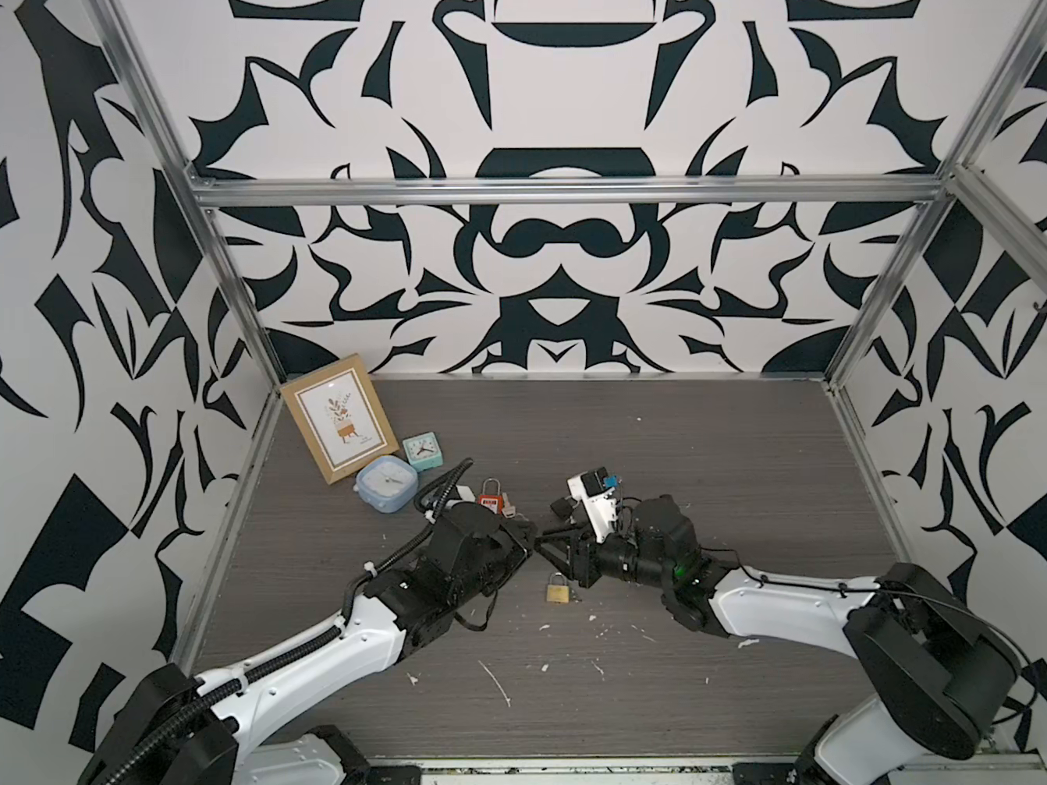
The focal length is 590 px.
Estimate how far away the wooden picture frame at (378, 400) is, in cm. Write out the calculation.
Real span ~ 19.0 cm
Endpoints: (356, 351), (399, 448)
Span in the image = sqrt((399 - 356)**2 + (448 - 351)**2) = 106 px
Depth = focal length * real span / span in the image = 590 * 19.0 / 106 = 105.8 cm
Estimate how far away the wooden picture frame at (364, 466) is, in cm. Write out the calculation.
Real span ~ 13.8 cm
Endpoints: (328, 484), (399, 448)
Span in the image = sqrt((399 - 328)**2 + (484 - 448)**2) = 80 px
Depth = focal length * real span / span in the image = 590 * 13.8 / 80 = 101.8 cm
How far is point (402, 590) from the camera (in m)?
0.610
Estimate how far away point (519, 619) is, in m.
0.913
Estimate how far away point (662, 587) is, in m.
0.699
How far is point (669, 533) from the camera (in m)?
0.664
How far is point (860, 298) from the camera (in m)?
1.145
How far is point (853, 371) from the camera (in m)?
1.243
